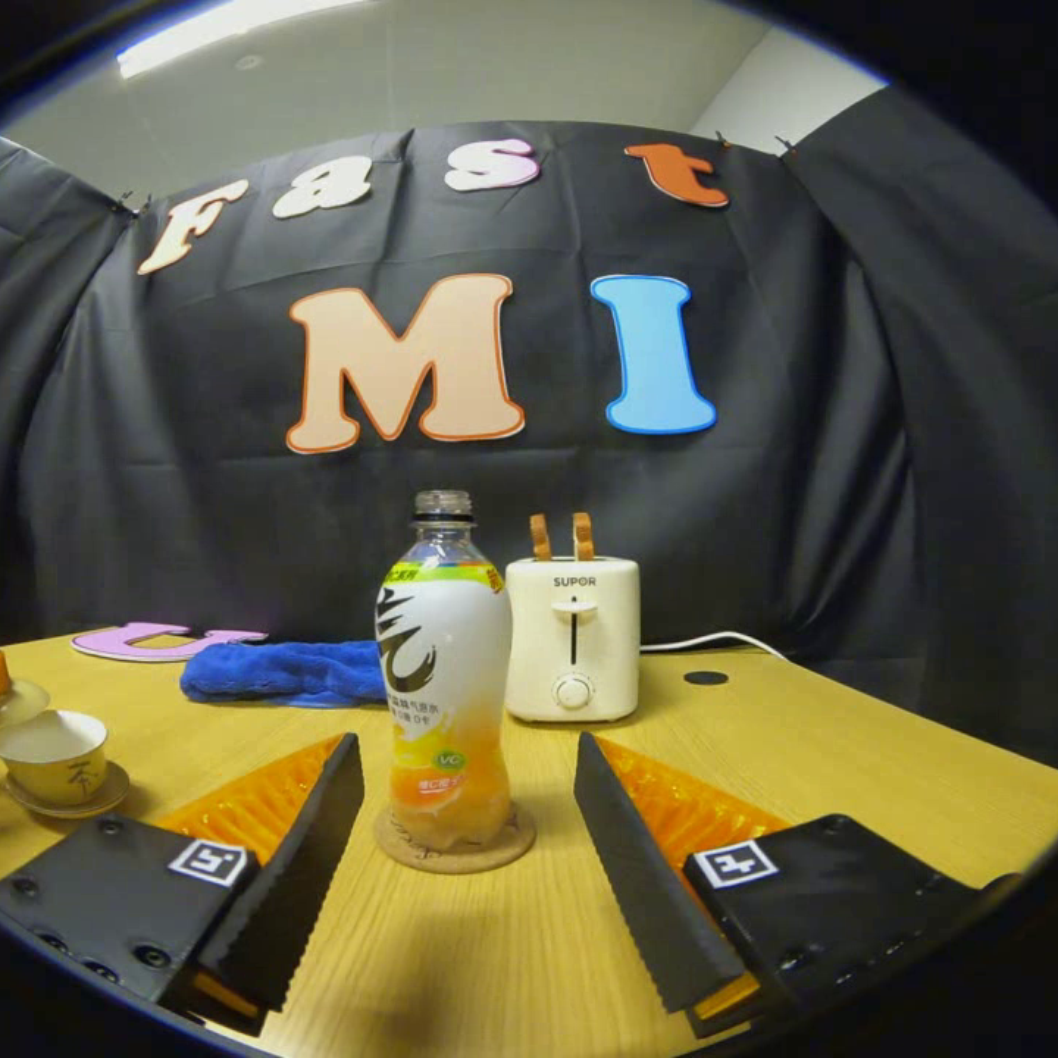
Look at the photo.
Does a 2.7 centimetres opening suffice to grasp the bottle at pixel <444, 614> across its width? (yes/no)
no
